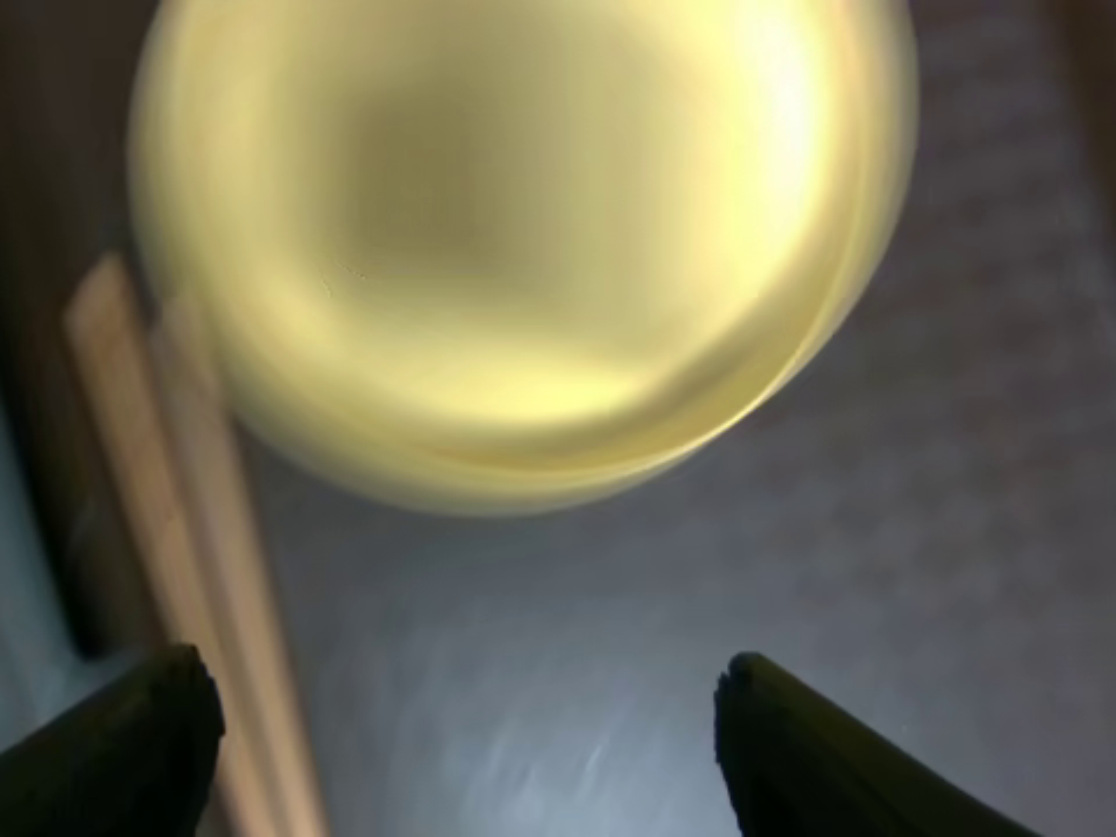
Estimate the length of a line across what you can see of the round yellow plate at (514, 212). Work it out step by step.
True span ≈ 20.3 cm
Opposite edges: (147, 256), (877, 256)
Span in the image = 877 - 147 = 730 px
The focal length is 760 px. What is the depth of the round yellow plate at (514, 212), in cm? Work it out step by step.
Depth = focal length · true span / span in the image = 760 · 20.3 / 730 = 21.1 cm
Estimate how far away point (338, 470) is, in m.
0.214
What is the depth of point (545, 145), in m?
0.208
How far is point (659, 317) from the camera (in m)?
0.206
